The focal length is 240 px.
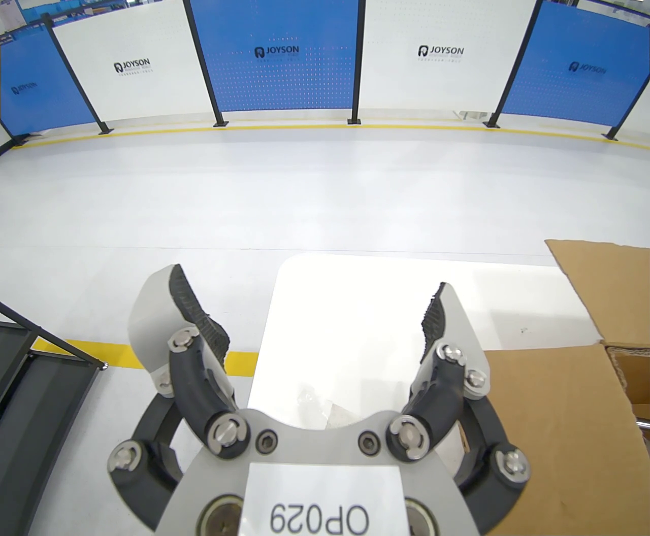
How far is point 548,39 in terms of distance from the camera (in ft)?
6.046

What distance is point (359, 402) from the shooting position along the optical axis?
309mm

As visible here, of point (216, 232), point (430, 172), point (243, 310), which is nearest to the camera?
point (243, 310)

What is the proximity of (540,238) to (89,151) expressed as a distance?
3869 mm

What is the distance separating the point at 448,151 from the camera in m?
2.103

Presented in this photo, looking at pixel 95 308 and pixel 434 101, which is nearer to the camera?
pixel 95 308

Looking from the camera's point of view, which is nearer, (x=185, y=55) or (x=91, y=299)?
(x=91, y=299)

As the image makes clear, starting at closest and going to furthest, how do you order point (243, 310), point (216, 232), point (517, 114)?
point (243, 310) < point (216, 232) < point (517, 114)

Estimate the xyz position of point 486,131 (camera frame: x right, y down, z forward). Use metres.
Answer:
(1.773, -1.438, 2.371)

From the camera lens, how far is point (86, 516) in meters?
0.719

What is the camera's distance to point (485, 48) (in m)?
1.953

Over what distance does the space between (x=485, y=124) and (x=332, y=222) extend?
91.14 inches

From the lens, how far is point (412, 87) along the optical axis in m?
2.232

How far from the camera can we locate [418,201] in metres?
1.652

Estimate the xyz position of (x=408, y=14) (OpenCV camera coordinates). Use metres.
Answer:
(0.780, -2.122, 1.834)

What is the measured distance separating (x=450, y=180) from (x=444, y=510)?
215.7 centimetres

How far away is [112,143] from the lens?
7.726 feet

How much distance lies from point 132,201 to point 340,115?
208.4 cm

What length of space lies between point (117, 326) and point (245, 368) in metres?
0.695

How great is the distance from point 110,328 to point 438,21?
3.201 meters

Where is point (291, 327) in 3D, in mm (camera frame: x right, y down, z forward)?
(-34, 85, 378)

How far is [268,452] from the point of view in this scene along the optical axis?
7.8 centimetres

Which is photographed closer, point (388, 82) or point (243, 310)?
point (243, 310)
